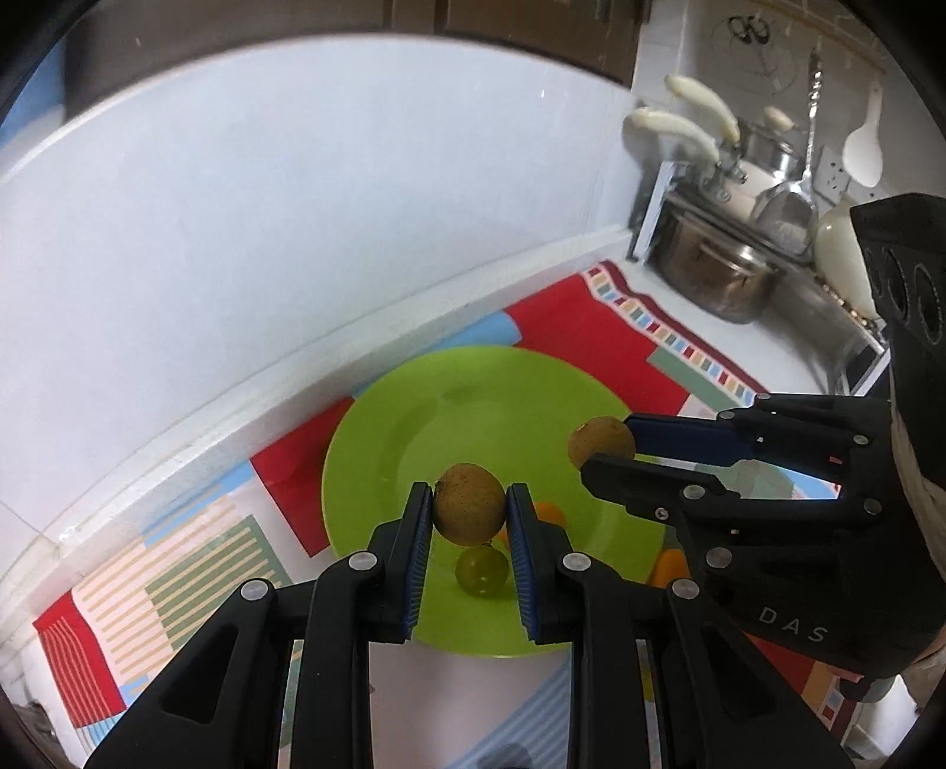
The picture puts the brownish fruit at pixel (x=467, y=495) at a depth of 0.112 meters.
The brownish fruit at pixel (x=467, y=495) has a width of 0.023 meters.
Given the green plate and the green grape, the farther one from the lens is the green plate.
